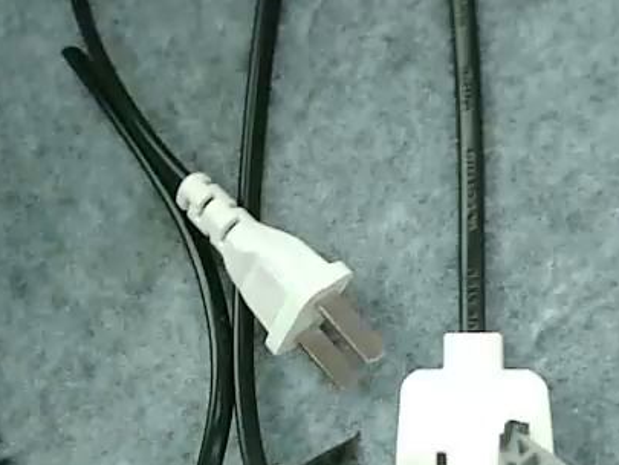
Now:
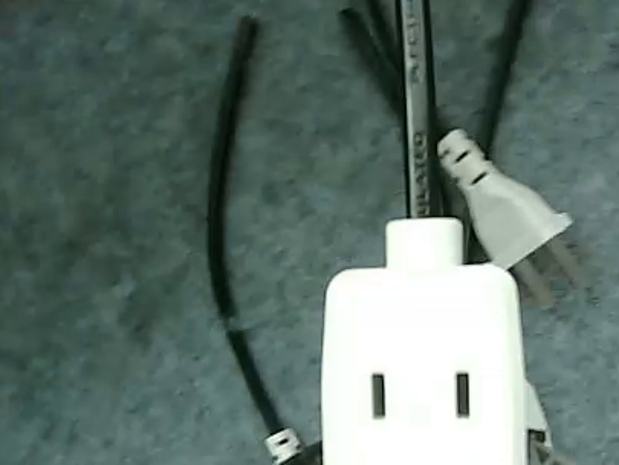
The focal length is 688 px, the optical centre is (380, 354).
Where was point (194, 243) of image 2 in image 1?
out of view
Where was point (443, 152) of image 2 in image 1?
[185, 203]
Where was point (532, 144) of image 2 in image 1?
[311, 179]
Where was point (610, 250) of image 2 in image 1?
[429, 299]
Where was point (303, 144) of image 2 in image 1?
[47, 219]
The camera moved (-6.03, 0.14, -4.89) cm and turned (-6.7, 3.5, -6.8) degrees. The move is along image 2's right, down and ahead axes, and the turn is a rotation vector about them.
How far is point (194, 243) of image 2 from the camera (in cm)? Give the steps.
In image 1: out of view, so can't triangulate
Estimated depth ~ 21.3 cm
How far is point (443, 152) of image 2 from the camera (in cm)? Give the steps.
In image 1: (185, 203)
Lens distortion: small
Without the rotation = (185, 203) rotated by (6.7, -3.5, 6.8) degrees = (156, 86)
Parallax in x = 156 - 443 = -287 px
Pixels from centre = 156 - 380 = -224 px
Depth = (focal length * move right - pixels from centre * move ahead) / parallax = (688 * (-6.03) - (-224) * (-4.89)) / (-287) = (-4148.64 - 1095.36) / (-287) = -5244 / (-287) = 18.3 cm
